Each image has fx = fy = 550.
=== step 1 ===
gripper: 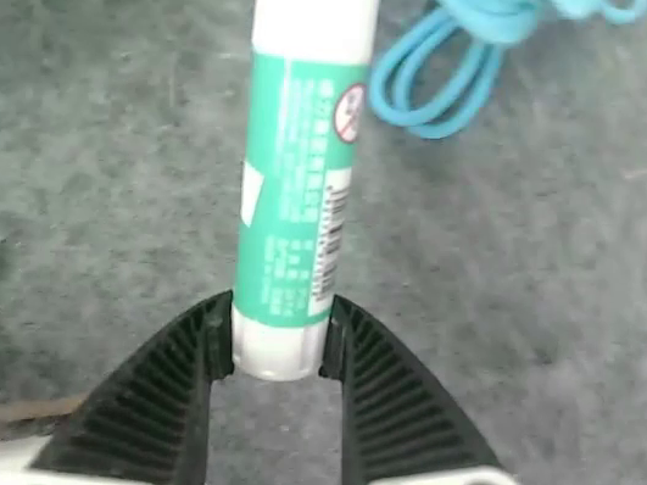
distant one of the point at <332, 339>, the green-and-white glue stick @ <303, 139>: The point at <332, 339>
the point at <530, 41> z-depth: 23 cm
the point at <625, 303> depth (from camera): 25 cm
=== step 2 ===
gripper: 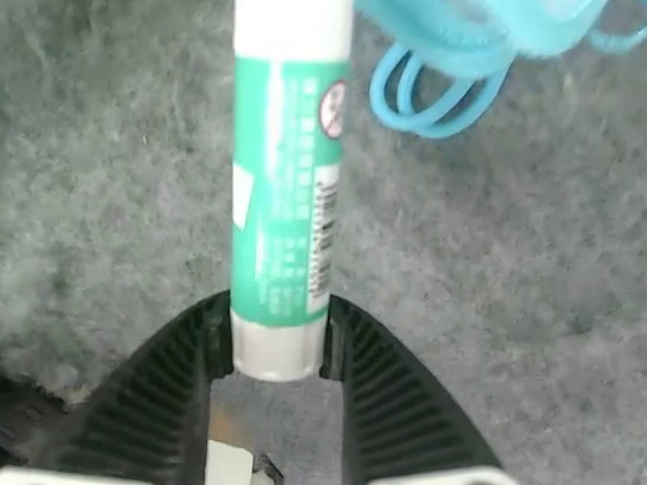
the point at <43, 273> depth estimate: 23 cm
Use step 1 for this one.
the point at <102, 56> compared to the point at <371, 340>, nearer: The point at <371, 340>
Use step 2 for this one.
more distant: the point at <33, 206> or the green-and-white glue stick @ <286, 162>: The point at <33, 206>
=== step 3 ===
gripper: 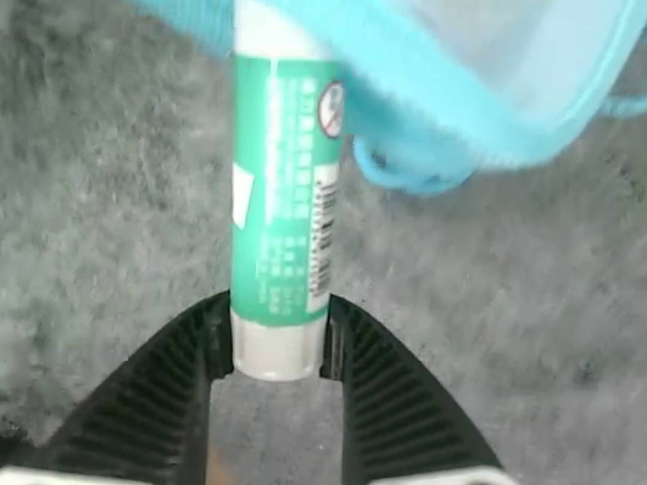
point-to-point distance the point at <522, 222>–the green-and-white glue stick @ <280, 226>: 13 cm
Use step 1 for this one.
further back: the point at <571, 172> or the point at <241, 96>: The point at <571, 172>
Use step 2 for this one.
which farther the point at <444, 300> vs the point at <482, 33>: The point at <444, 300>
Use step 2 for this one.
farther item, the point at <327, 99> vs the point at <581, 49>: The point at <581, 49>
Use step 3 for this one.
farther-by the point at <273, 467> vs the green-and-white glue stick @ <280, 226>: 16 cm
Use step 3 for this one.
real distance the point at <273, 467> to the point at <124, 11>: 20 cm
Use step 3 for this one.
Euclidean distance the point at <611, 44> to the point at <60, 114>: 16 cm
